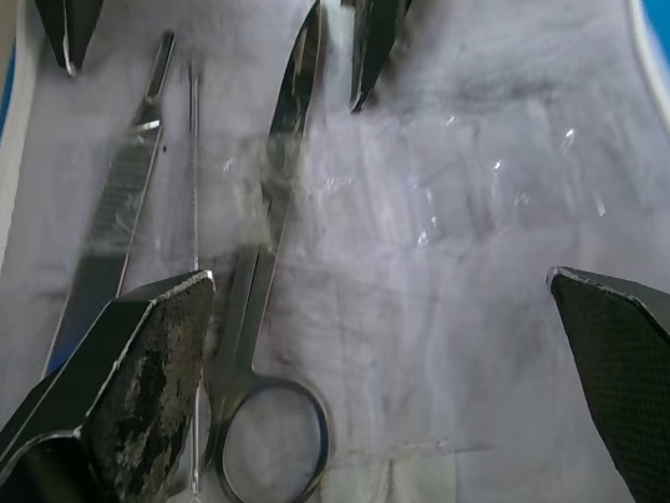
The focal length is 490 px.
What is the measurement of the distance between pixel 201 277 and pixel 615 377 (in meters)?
0.075

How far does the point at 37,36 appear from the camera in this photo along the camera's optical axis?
126mm

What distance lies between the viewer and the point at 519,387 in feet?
0.372

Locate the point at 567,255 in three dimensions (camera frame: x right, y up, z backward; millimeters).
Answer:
(59, -1, -124)

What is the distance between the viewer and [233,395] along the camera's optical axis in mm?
103

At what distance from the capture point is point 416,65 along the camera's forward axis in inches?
5.45

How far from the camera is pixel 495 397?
112 mm

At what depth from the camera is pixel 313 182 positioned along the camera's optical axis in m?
0.124

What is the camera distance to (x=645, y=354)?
70 millimetres

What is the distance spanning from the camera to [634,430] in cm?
7.3

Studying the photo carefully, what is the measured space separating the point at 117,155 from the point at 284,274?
5.2 cm

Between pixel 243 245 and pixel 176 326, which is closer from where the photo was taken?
pixel 176 326

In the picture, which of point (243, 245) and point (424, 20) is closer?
point (243, 245)

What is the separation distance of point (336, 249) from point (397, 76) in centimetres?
5.5

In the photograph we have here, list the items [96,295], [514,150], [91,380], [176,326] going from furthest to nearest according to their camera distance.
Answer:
[514,150], [96,295], [176,326], [91,380]

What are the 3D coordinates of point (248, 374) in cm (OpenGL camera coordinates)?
(-1.9, -2.7, -10.6)

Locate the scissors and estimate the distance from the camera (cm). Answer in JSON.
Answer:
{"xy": [265, 282], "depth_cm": 11.5}

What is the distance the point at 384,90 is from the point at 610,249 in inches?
2.87
